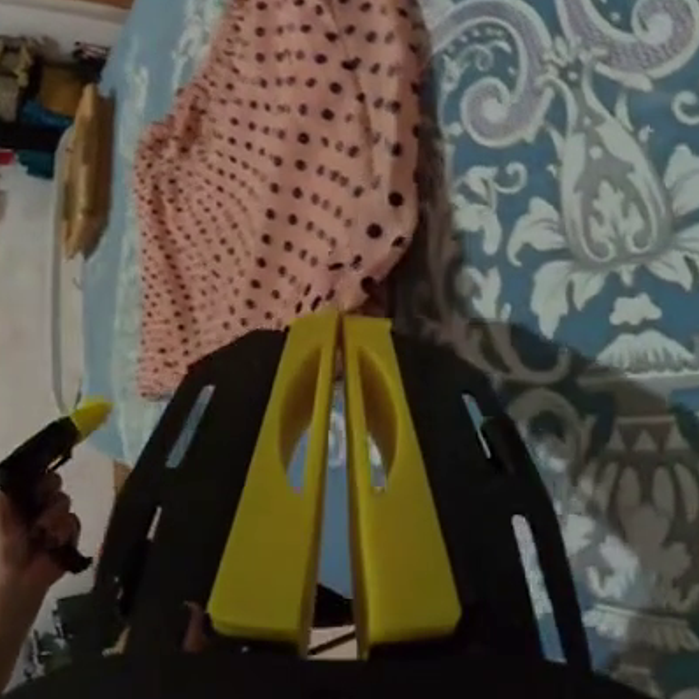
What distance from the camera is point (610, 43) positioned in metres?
0.168

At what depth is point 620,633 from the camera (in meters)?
0.169

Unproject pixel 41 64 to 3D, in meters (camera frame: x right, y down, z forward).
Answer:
(-2.191, -2.024, 2.741)

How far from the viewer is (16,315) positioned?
320.3 centimetres

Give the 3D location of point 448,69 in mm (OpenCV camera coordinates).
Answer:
(56, -154, 243)

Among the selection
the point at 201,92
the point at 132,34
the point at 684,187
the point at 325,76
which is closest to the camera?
the point at 684,187

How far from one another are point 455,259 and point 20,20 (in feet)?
12.602

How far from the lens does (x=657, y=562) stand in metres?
0.161

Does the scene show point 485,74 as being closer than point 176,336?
Yes

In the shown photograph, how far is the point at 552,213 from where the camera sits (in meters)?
0.202

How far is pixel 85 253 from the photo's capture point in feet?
4.375

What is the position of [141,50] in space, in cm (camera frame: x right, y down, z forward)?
(-44.5, -64.2, 88.6)

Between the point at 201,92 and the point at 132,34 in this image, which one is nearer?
the point at 201,92

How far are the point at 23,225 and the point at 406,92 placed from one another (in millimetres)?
4013

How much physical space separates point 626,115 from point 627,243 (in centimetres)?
5.3

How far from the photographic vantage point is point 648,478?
0.548 ft

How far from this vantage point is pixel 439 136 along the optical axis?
0.828ft

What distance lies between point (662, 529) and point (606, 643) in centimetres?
5.9

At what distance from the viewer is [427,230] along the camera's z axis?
0.263m

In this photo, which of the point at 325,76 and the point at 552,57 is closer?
the point at 552,57

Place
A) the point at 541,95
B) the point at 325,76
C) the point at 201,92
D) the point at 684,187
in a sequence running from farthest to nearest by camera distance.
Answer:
1. the point at 201,92
2. the point at 325,76
3. the point at 541,95
4. the point at 684,187

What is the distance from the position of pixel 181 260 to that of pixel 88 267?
1003 mm

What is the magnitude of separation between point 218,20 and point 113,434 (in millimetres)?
874
